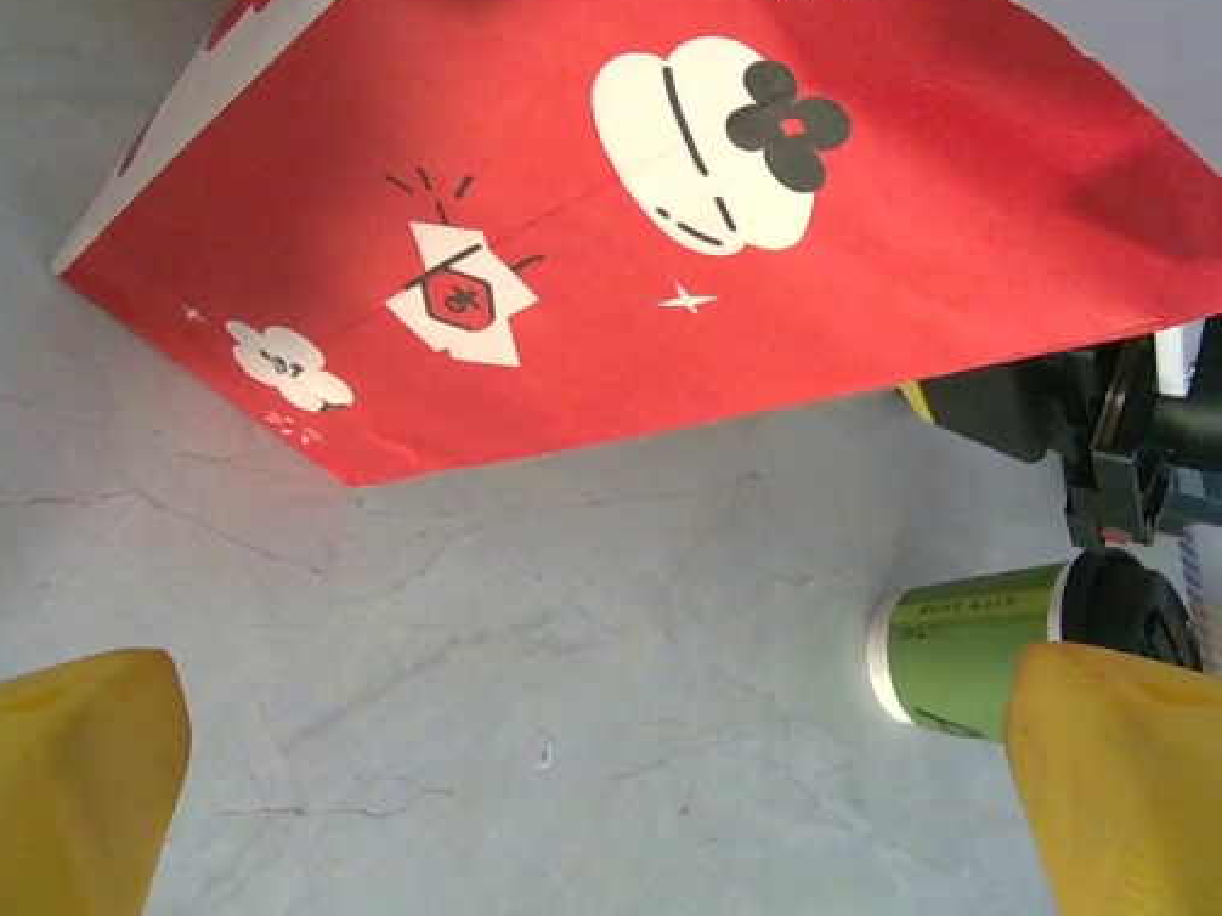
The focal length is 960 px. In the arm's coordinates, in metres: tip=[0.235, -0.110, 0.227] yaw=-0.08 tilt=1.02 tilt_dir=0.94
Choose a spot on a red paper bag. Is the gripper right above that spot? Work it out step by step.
Red paper bag: pixel (630, 108)
Spot straight below the gripper: (55, 697)
Offset right in the picture ≈ 0.017 m
Offset up in the picture ≈ 0.081 m
Picture right, in the arm's axes = (cos(yaw), sin(yaw)) = (cos(-0.08), sin(-0.08)) = (0.997, -0.080)
Picture up, in the arm's axes = (-sin(yaw), cos(yaw)) = (0.080, 0.997)
Move = offset right × picture right + offset up × picture up = 0.017 × (0.997, -0.080) + 0.081 × (0.080, 0.997) = (0.023, 0.079) m
New position = tip + move = (0.235, -0.110) + (0.023, 0.079) = (0.258, -0.031) m
Distance to move = √(0.023² + 0.079²) = 0.082 m
Lined up (within 0.02 m)? 0.082 ≥ 0.02, so no
